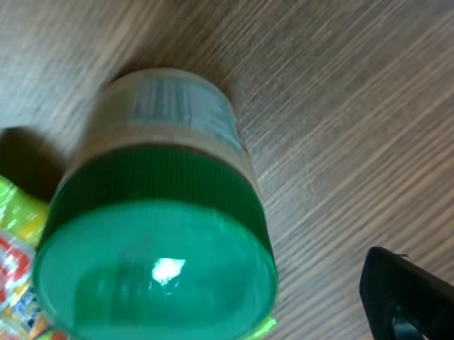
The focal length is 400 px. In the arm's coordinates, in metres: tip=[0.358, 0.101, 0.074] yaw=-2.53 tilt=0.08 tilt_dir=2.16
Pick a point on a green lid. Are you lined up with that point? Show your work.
Green lid: pixel (156, 270)
Where the gripper would land: (169, 247)
Error right in the picture ≈ -0.003 m
Error up in the picture ≈ -0.008 m
Picture right, in the arm's axes = (cos(yaw), sin(yaw)) = (cos(-2.53), sin(-2.53)) = (-0.819, -0.574)
Picture up, in the arm's axes = (-sin(yaw), cos(yaw)) = (0.574, -0.819)
Move = error right · picture right + error up · picture up = -0.003 · (-0.819, -0.574) + (-0.008) · (0.574, -0.819) = (-0.002, 0.008) m
Target = tip + move = (0.358, 0.101) + (-0.002, 0.008) = (0.356, 0.109) m
Length of the move = √((-0.002)² + 0.008²) = 0.008 m
Lined up (within 0.02 m)? 0.008 < 0.02, so yes
